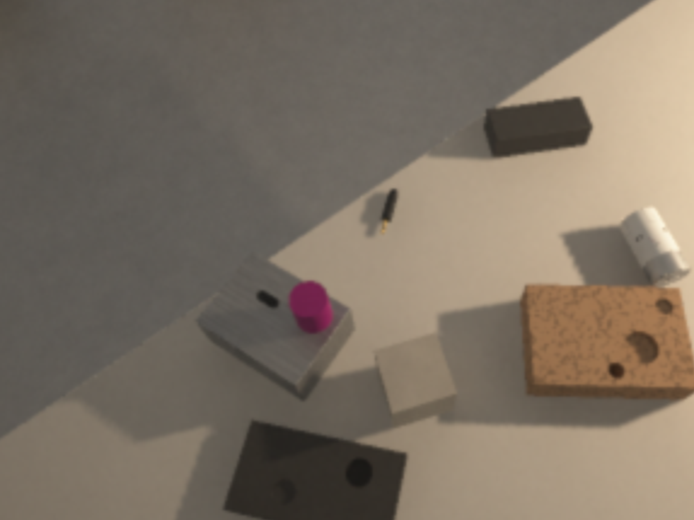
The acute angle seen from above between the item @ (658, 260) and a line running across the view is 75 deg.
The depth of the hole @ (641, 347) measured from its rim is 0.3 inches.
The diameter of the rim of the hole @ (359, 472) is 0.8 inches.
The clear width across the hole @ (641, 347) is 1.0 inches.
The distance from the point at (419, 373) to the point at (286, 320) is 4.3 inches.
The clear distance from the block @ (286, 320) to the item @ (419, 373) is 1.3 inches.
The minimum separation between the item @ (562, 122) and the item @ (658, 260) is 3.8 inches.
